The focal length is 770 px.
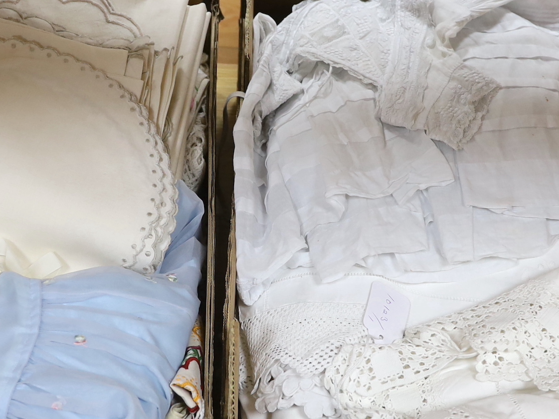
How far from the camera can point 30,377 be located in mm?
739

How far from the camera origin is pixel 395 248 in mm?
901

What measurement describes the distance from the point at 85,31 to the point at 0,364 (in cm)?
49

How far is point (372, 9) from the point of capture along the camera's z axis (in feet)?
3.53

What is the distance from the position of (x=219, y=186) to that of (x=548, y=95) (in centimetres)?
50

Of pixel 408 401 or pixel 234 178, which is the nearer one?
pixel 408 401

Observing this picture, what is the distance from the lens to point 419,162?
96 cm

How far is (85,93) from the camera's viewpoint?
3.00 ft

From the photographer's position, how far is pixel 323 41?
3.42 ft

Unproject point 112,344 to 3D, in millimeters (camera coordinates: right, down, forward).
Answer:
(-170, 136, 773)

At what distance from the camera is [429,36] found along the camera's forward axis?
103 centimetres

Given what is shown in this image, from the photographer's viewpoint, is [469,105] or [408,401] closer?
[408,401]

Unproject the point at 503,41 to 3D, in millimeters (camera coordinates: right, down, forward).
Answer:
(303, -228, 1075)

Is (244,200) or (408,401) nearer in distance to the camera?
(408,401)

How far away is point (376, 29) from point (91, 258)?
1.62 ft

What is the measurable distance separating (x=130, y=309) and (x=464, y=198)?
417 millimetres

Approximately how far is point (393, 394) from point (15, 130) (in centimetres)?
50

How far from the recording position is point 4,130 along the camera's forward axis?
33.9 inches

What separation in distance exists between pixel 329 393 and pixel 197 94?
19.2 inches

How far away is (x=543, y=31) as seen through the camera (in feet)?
3.60

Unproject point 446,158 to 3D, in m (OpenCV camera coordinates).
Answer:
(0.21, -0.06, 0.98)
